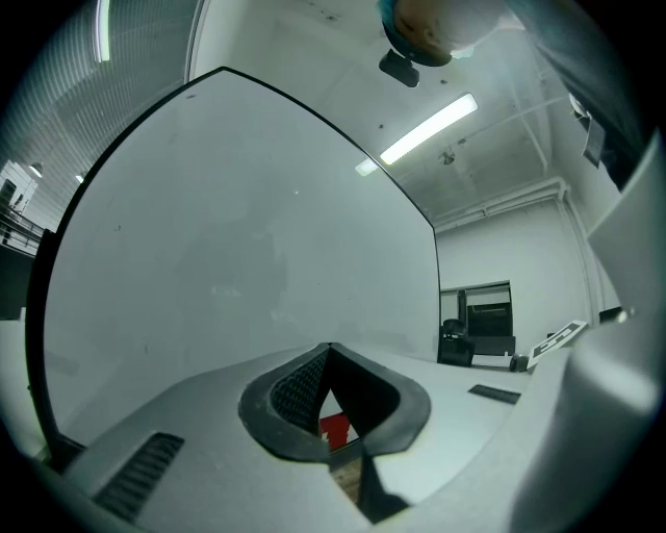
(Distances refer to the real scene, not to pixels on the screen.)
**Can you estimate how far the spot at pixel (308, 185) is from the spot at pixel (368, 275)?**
21.3 centimetres

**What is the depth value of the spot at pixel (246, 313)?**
17.2 centimetres

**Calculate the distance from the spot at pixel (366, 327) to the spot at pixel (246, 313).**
22.0 centimetres

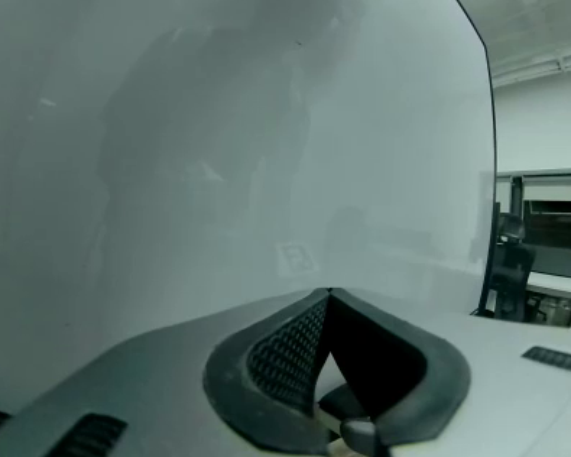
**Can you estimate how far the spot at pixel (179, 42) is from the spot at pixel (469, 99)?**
47.2 centimetres

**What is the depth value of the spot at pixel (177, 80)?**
10.4 centimetres

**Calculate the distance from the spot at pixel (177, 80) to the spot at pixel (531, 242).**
257.7 centimetres

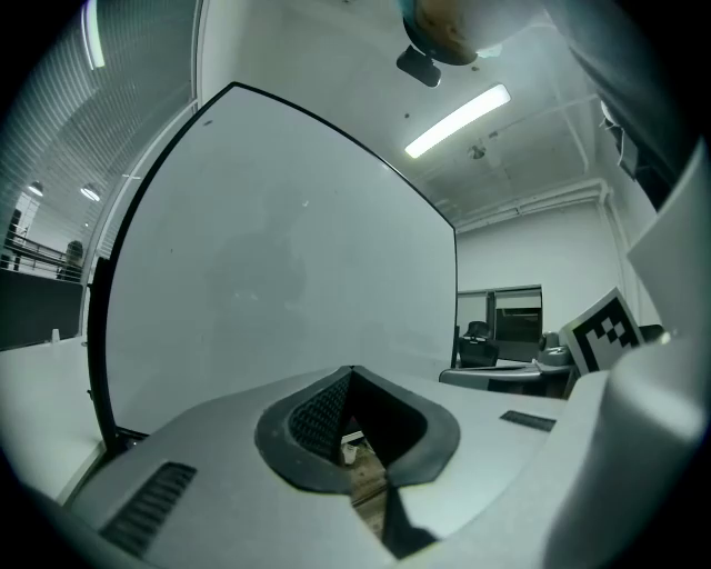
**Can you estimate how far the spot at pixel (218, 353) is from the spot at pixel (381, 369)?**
35.5 centimetres

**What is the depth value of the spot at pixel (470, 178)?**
177.1 centimetres

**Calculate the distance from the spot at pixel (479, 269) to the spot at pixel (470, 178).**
128.5 centimetres

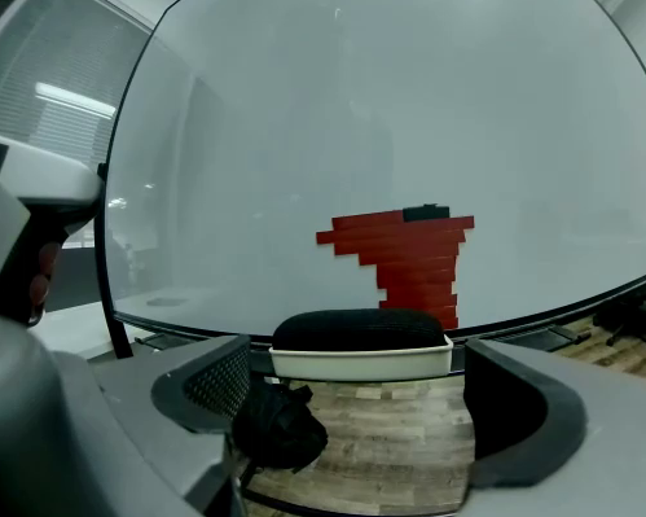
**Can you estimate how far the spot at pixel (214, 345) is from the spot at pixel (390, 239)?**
11.6 centimetres

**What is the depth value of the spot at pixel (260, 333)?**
16.5 centimetres

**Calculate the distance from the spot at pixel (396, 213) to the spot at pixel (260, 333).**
14.8 centimetres

